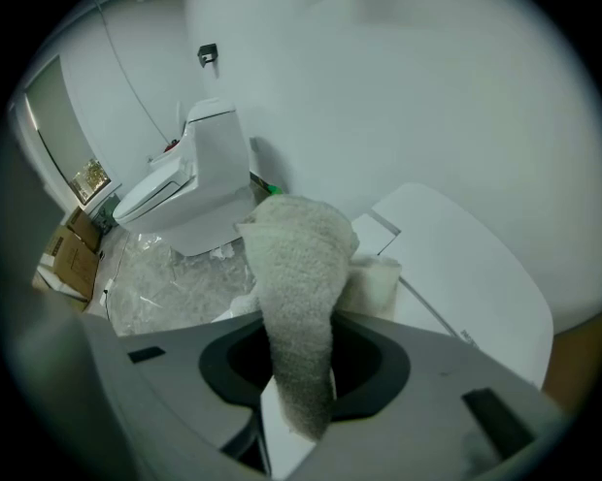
measured depth of the surface at [288, 251]	3 inches
the surface at [433, 265] to the surface at [183, 302] dist	36 inches
farther from viewpoint the surface at [247, 106] vs the surface at [433, 265]	the surface at [247, 106]
Distance (the surface at [399, 135], the surface at [247, 106])	32 inches
